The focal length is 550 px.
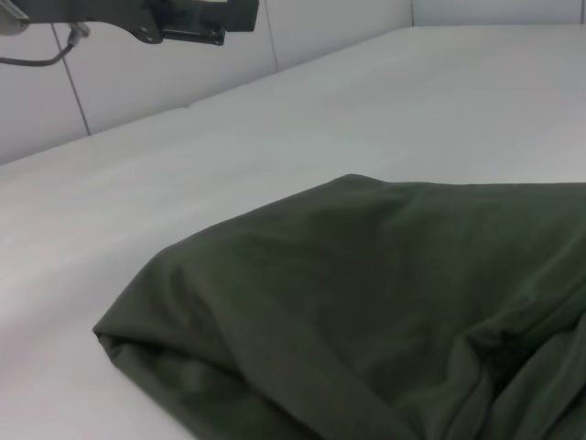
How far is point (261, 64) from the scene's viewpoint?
3.445 ft

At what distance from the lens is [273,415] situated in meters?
0.28

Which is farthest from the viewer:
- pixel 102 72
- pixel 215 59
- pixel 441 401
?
pixel 215 59

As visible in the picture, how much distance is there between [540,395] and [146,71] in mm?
813

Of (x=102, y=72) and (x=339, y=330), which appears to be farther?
(x=102, y=72)

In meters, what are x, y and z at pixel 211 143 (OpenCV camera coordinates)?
(-0.112, -0.103, 0.721)

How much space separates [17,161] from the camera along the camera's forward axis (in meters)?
0.79

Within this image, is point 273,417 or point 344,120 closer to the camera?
point 273,417

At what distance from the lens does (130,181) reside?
639mm

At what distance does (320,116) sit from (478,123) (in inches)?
8.49

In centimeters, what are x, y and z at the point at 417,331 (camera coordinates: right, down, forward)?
(6.6, 6.0, 30.9)

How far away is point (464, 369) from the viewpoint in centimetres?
27.8

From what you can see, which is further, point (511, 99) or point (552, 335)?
point (511, 99)

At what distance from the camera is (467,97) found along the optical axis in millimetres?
716

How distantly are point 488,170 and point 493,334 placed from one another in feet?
0.79

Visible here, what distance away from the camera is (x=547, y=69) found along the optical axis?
0.77 m

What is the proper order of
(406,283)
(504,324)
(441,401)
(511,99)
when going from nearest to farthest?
(441,401), (504,324), (406,283), (511,99)

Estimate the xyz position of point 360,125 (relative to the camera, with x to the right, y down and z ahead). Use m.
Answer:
(0.077, -0.121, 0.689)

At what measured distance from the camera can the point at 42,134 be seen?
837mm

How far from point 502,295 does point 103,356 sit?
0.24m

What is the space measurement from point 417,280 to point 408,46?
0.82 m

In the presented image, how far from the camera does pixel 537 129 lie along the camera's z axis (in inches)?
22.48

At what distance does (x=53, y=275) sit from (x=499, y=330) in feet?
1.14
